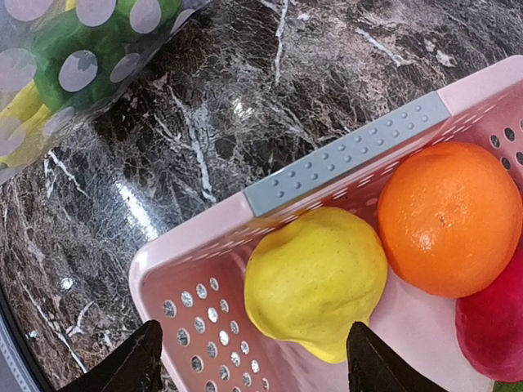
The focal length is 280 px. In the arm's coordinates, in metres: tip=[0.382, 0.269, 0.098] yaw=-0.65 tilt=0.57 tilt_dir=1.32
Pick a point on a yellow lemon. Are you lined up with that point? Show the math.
Yellow lemon: at (316, 273)
Going straight down, the gripper lands at: (265, 321)
Offset right in the image: about 0.021 m
Offset up in the image: about 0.022 m
Image right, in the arm's axes = (cos(yaw), sin(yaw)) = (cos(-0.65), sin(-0.65)) = (0.796, -0.605)
Image up, in the arm's axes = (-sin(yaw), cos(yaw)) = (0.605, 0.796)
Move = offset right * image right + offset up * image up = 0.021 * (0.796, -0.605) + 0.022 * (0.605, 0.796) = (0.030, 0.005) m
Target = tip + move = (0.382, 0.269) + (0.030, 0.005) = (0.412, 0.274) m
Length of the move = sqrt(0.030^2 + 0.005^2) = 0.030 m
Lined up (within 0.02 m)? 0.030 >= 0.02, so no
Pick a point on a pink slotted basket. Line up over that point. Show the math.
Pink slotted basket: at (202, 244)
Going straight down, the gripper lands at: (265, 321)
Offset right in the image: about -0.020 m
Offset up in the image: about 0.034 m
Image right, in the arm's axes = (cos(yaw), sin(yaw)) = (cos(-0.65), sin(-0.65)) = (0.796, -0.605)
Image up, in the arm's axes = (-sin(yaw), cos(yaw)) = (0.605, 0.796)
Move = offset right * image right + offset up * image up = -0.020 * (0.796, -0.605) + 0.034 * (0.605, 0.796) = (0.005, 0.039) m
Target = tip + move = (0.382, 0.269) + (0.005, 0.039) = (0.387, 0.308) m
Length of the move = sqrt(0.005^2 + 0.039^2) = 0.039 m
Lined up before moving (within 0.02 m)? 0.039 >= 0.02, so no
